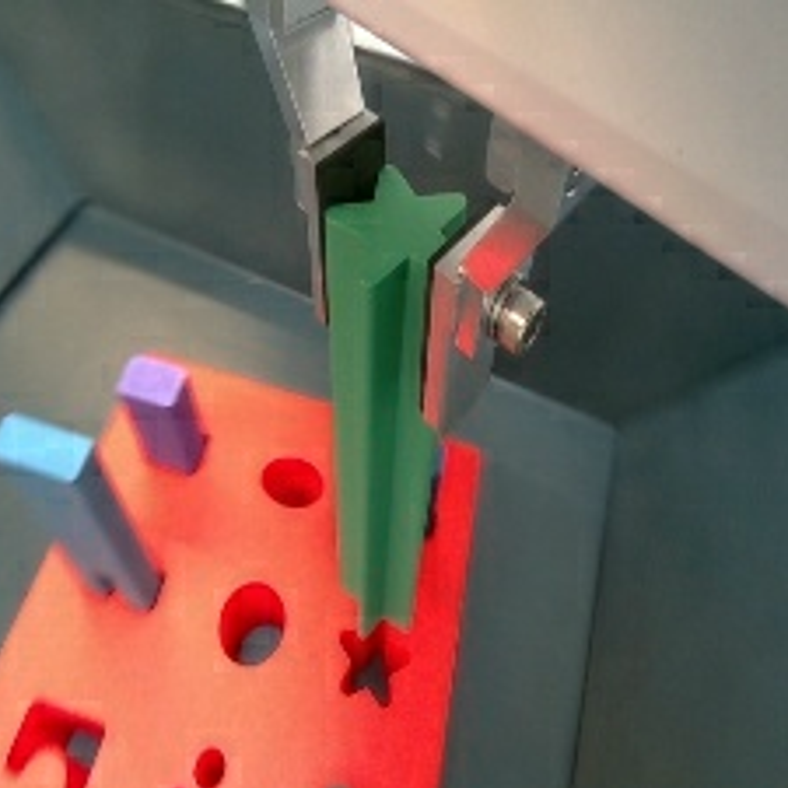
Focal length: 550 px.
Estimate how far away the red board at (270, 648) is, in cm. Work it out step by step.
Actual span ≈ 23.1 cm
Edge pixels: (20, 617), (454, 672)
Apparent span = √((454 − 20)² + (672 − 617)²) = 437 px
Distance from the camera = focal length × actual span ÷ apparent span = 550 × 23.1 ÷ 437 = 29.1 cm
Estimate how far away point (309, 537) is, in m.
0.315
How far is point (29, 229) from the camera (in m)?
0.466
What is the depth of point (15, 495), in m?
0.373
